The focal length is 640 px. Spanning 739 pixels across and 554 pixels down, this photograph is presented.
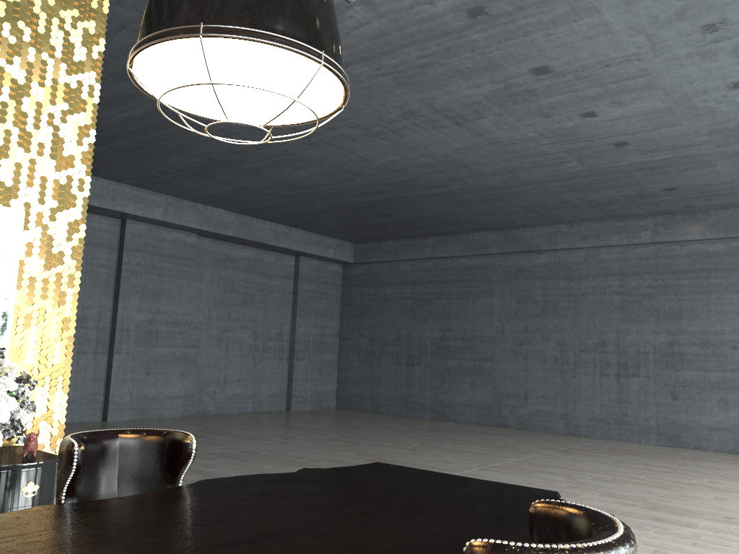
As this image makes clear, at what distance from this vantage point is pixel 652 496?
282 inches

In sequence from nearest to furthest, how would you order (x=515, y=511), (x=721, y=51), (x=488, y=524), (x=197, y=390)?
(x=488, y=524) < (x=515, y=511) < (x=721, y=51) < (x=197, y=390)

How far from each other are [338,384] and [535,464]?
8.38 m

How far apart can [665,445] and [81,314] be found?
433 inches

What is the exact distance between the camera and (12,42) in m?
4.40

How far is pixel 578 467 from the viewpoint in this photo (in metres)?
8.94

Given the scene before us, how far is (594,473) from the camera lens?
28.0ft

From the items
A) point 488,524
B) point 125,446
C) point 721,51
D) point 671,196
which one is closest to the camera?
point 488,524

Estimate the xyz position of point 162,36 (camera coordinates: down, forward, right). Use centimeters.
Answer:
(-58, 157, -51)

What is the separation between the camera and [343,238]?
16.2m

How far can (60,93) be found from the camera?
464 centimetres

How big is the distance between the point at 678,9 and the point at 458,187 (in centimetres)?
582

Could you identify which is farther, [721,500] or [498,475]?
[498,475]

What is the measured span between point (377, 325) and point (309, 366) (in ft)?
6.48

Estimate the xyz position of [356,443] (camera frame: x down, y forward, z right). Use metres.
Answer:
(2.81, 10.42, -0.22)

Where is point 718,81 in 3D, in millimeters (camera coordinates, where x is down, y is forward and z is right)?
(-1915, 6494, 3541)

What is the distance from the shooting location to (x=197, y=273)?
13.7 metres

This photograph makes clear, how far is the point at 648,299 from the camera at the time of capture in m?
12.4

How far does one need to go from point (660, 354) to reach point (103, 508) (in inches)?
471

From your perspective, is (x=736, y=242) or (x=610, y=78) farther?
(x=736, y=242)

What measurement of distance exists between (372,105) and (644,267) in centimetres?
751

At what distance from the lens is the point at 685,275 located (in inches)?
473
